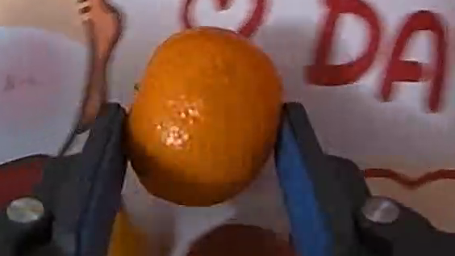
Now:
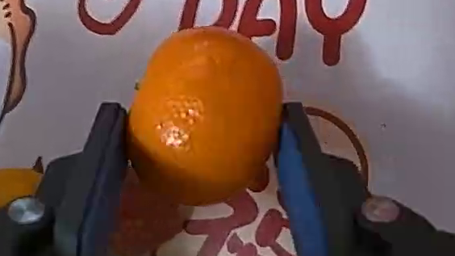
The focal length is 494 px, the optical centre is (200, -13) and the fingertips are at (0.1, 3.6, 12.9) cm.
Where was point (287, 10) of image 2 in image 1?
[438, 53]
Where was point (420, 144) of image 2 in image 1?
out of view
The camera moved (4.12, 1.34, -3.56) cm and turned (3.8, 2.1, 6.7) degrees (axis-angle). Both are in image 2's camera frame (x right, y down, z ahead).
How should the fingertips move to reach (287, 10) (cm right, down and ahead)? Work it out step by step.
In image 1: (438, 53)
Lens distortion: too large to triangulate
Estimated depth ~ 17.9 cm
Right of the camera = (x - centre x) * depth / focal length = (287 - 200) * 17.9 / 494 = 3.2 cm
Down from the camera = (y - centre y) * depth / focal length = (10 - (-13)) * 17.9 / 494 = 0.8 cm
Offset = (right, down, depth) - fingertips = (3.2, 0.8, 17.9) - (0.1, 3.6, 12.9) = (3.1, -2.8, 5.0) cm
Between the fingers? no
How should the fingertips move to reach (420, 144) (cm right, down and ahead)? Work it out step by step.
In image 1: out of view, so can't triangulate
Estimated depth ~ 14.5 cm
Right of the camera ~ 7.3 cm
Down from the camera ~ 5.2 cm
Offset = (right, down, depth) - fingertips = (7.3, 5.2, 14.5) - (0.1, 3.6, 12.9) = (7.2, 1.6, 1.6) cm
Between the fingers? no
